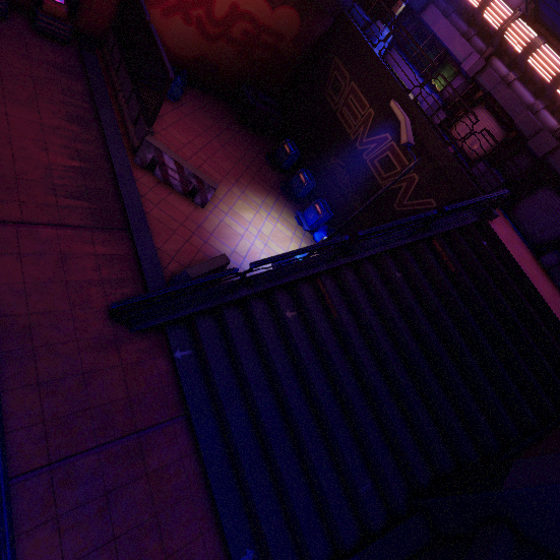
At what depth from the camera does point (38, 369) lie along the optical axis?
20.5 feet

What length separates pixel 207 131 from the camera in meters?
13.7

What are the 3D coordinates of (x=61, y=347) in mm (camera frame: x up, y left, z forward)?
(-1317, 4282, 6662)

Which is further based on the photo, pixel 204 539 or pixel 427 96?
pixel 427 96

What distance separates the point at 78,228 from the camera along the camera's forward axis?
8.16 metres

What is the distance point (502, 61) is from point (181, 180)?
1522 centimetres

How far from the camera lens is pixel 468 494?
20.3 ft

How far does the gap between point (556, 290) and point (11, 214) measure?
1752 cm

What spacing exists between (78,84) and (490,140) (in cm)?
1678

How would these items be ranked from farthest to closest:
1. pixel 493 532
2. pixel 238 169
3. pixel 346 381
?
pixel 238 169, pixel 346 381, pixel 493 532

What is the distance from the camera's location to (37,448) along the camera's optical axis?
5700 millimetres

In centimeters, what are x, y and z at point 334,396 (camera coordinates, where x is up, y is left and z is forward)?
(-289, -138, 802)

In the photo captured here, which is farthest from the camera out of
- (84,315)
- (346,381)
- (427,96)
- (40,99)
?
(427,96)

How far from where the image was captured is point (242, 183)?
1323 cm

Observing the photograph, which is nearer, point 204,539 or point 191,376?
point 204,539

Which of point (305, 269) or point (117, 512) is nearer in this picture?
point (117, 512)

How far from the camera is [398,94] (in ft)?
41.6

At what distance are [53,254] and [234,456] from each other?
5.99 metres

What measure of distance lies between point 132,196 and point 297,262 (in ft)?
17.0

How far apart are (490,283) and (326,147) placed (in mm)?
9610

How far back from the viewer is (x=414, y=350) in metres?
8.53

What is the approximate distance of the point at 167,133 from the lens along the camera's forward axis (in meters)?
12.0

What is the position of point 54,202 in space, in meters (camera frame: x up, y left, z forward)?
(1.87, 5.42, 8.13)
